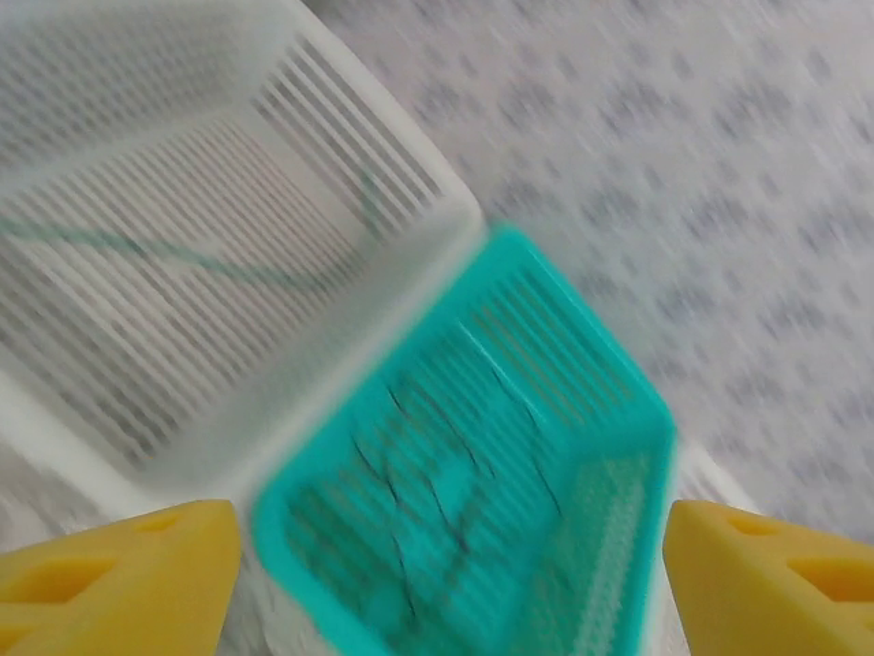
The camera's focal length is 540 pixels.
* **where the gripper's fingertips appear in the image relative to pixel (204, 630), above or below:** above
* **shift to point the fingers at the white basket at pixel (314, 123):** left 0.118 m, then up 0.033 m
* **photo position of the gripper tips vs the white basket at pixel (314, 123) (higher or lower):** lower
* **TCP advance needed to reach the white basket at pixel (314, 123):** 0.424 m
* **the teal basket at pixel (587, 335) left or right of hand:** right
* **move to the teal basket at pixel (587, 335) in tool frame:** right 0.129 m, then down 0.150 m, then forward 0.382 m
